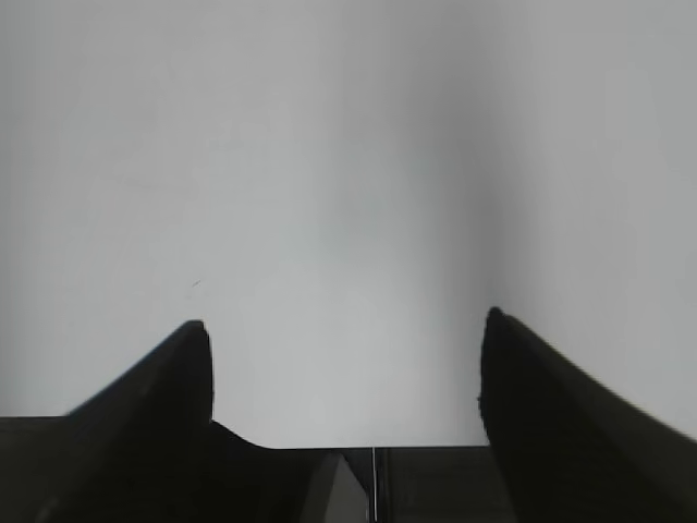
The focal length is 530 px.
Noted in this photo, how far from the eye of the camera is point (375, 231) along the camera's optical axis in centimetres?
38.0

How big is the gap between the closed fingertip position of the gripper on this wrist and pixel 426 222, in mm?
266

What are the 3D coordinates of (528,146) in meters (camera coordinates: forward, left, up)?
(0.376, -0.125, 0.067)

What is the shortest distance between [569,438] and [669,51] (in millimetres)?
383

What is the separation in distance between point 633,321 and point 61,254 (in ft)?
1.332

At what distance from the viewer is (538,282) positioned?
371 millimetres

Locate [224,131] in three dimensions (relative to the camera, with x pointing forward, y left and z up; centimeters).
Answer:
(39.0, 9.2, 8.0)

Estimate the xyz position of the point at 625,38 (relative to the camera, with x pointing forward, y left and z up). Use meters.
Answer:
(0.375, -0.191, 0.141)

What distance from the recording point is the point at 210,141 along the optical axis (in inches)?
15.36

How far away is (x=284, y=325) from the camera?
38.1cm

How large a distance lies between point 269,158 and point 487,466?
0.868ft

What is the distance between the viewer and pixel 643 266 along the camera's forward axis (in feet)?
1.205

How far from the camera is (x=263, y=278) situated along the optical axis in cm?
38.3

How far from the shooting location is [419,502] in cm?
37.2

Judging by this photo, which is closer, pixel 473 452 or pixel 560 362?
pixel 560 362

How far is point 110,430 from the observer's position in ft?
0.250

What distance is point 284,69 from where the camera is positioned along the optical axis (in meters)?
0.389

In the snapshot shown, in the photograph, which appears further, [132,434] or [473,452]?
[473,452]

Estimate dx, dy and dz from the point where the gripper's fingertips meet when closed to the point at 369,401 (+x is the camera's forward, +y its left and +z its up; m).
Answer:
(0.253, -0.014, -0.086)

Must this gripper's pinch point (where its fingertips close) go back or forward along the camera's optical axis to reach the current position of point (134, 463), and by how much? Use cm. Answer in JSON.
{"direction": "back", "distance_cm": 4.1}

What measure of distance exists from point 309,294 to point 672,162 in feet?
0.874

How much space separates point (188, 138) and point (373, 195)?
141mm

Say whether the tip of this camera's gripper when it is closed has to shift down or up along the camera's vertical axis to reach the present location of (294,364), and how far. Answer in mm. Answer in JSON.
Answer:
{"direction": "down", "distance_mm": 62}

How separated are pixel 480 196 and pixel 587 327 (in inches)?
4.52
